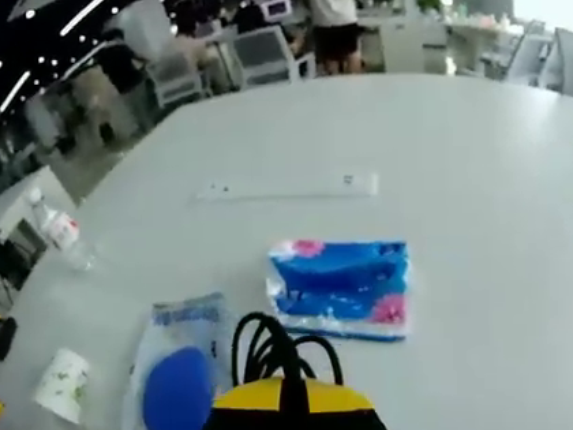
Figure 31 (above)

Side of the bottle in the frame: left.
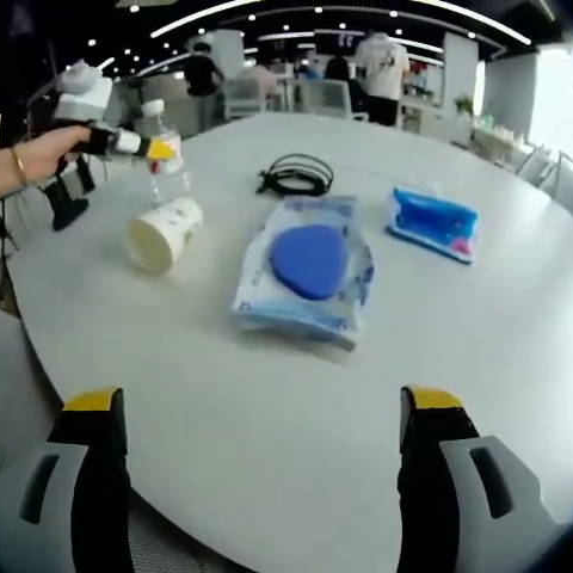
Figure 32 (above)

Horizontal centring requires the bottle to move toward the right.
